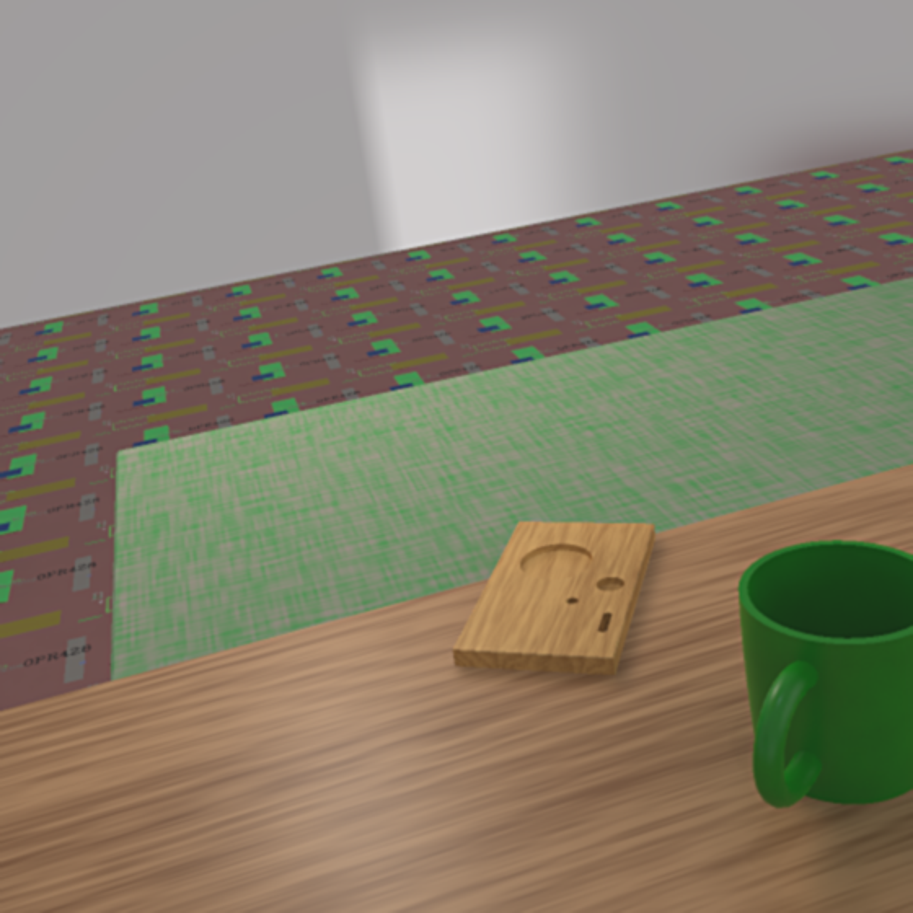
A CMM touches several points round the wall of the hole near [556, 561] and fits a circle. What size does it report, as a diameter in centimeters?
4 centimeters
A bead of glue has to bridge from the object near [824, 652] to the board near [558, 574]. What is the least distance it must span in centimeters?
7 centimeters
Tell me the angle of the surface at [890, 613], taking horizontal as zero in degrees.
87°
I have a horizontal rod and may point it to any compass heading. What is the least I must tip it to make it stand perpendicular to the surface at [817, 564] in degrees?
1°
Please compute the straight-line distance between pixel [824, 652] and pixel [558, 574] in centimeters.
20 centimeters
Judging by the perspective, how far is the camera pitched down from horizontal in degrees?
23°
